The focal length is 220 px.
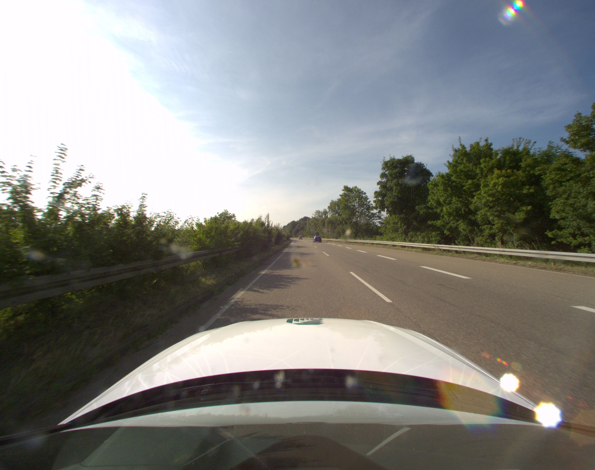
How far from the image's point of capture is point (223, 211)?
68.9 m

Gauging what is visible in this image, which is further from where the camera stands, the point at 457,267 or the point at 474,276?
the point at 457,267

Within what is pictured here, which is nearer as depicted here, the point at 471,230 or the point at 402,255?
the point at 402,255

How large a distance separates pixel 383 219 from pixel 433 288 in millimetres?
30010

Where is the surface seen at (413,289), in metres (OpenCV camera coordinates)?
(3.13, 1.55, 6.19)

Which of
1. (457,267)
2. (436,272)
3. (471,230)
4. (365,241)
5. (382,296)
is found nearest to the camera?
(382,296)

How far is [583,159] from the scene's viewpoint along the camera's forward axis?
907 cm

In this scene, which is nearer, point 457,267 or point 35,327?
point 35,327

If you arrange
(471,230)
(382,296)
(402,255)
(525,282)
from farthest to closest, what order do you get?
(471,230), (402,255), (525,282), (382,296)

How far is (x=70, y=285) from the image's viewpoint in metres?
3.21

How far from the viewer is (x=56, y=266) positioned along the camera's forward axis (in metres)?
2.88

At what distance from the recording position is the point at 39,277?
114 inches

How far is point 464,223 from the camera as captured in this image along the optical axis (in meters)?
18.2

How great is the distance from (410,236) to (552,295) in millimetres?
22448

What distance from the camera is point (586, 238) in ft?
33.3

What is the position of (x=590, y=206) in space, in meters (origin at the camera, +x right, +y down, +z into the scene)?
(12.06, -1.11, 9.30)

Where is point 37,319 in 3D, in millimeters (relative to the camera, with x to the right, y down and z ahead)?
(-3646, 1167, 3073)

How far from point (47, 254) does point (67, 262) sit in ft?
0.75

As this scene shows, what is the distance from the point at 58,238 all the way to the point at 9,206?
70 centimetres

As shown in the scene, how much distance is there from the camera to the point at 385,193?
86.1 ft

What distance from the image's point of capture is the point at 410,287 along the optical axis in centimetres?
645

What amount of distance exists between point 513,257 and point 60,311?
54.8ft

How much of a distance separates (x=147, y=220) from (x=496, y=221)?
1770cm
